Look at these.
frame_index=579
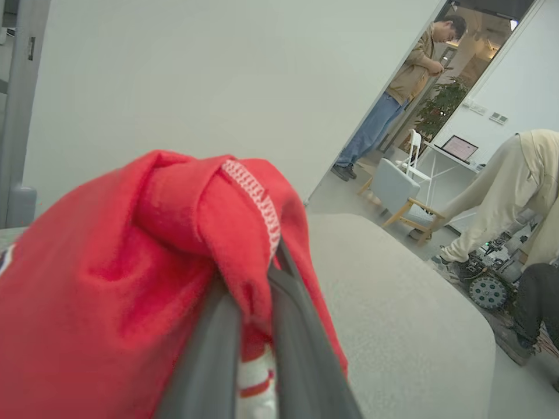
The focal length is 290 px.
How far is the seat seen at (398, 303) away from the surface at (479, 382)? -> 16.7 centimetres.
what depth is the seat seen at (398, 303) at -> 54.9 centimetres.
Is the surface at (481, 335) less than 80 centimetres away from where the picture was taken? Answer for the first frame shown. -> Yes.
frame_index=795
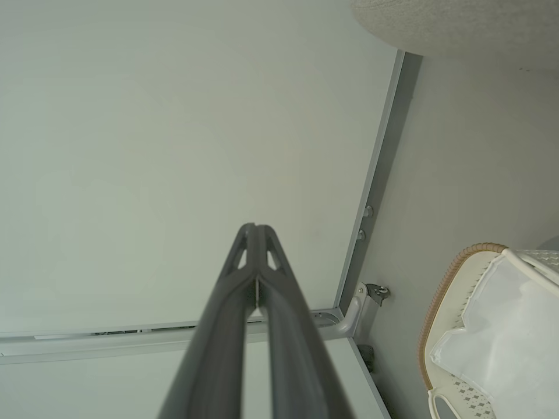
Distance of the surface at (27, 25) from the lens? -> 49.4 centimetres.
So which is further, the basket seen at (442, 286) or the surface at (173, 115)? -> The surface at (173, 115).
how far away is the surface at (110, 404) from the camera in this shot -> 69.6 centimetres.
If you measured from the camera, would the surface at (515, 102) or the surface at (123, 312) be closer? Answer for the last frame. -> The surface at (515, 102).
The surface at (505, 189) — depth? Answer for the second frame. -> 53.2 centimetres.
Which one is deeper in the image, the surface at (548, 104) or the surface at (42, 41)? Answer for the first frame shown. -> The surface at (548, 104).
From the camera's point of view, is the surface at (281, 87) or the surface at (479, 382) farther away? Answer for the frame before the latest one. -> The surface at (281, 87).
